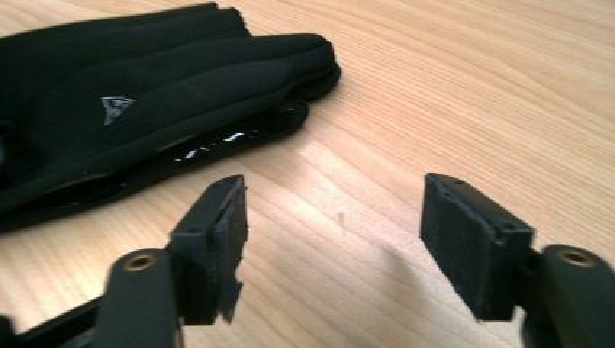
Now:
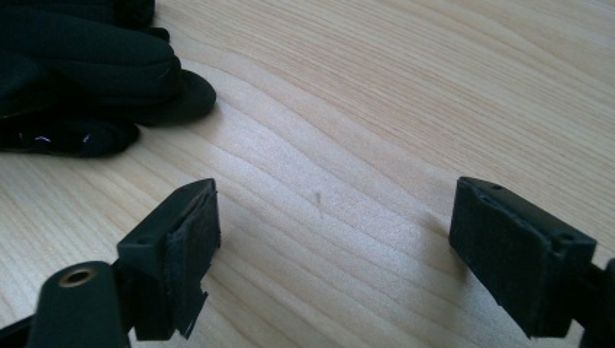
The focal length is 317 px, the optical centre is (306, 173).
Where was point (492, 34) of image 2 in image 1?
[498, 72]
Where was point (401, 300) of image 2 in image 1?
[413, 308]
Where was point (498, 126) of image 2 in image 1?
[502, 156]
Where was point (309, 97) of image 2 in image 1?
[333, 130]
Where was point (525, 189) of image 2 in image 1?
[526, 213]
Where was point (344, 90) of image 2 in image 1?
[364, 123]
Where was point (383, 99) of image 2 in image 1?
[398, 131]
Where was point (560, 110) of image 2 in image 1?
[560, 142]
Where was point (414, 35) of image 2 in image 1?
[426, 74]
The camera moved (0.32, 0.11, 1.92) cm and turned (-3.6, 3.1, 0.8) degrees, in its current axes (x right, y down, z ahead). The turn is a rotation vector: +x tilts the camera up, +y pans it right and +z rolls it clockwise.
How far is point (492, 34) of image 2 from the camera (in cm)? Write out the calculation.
Same point in image 1: (498, 72)
Lens distortion: small
Corrected for the turn = (498, 72) rotated by (3.6, -3.1, -0.8) degrees = (478, 51)
Disparity in y = 51 - 34 = 17 px
Pixels from centre = 51 - 173 = -122 px
Depth = (focal length * move down - pixels from centre * move ahead) / disparity = (317 * 0.11 - (-122) * 1.92) / 17 = (34.87 - (-234.24)) / 17 = 269.11 / 17 = 15.8 cm
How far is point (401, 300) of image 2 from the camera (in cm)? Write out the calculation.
Same point in image 1: (413, 308)
Lens distortion: small
Corrected for the turn = (413, 308) rotated by (3.6, -3.1, -0.8) degrees = (394, 282)
Disparity in y = 282 - 300 = -18 px
Pixels from centre = 282 - 173 = 109 px
Depth = (focal length * move down - pixels from centre * move ahead) / disparity = (317 * 0.11 - 109 * 1.92) / (-18) = (34.87 - 209.28) / (-18) = -174.41 / (-18) = 9.7 cm
